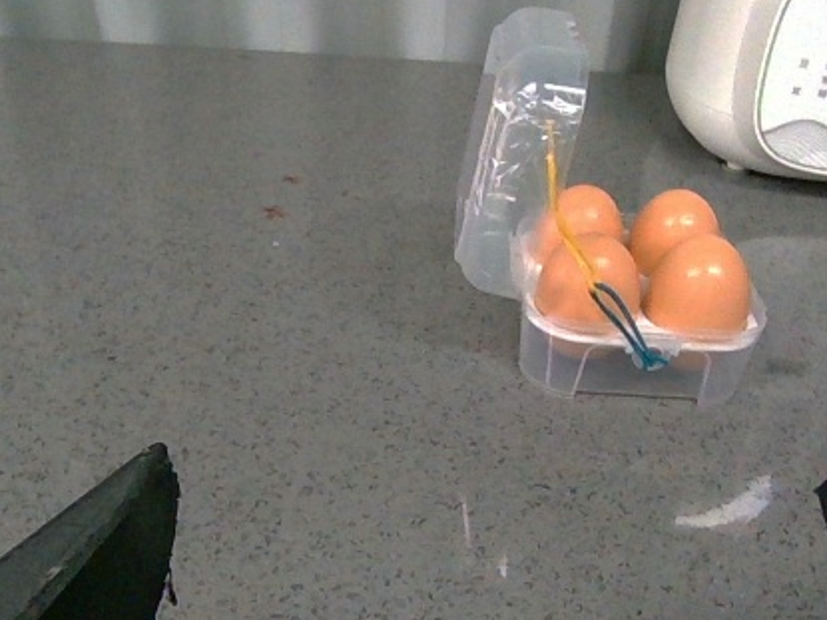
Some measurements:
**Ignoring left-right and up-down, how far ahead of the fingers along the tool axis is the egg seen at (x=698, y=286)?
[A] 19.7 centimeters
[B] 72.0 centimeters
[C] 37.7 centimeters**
A

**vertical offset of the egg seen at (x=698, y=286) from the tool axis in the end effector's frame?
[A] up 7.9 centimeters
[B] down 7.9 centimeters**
B

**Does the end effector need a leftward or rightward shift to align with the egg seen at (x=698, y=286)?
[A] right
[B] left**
A

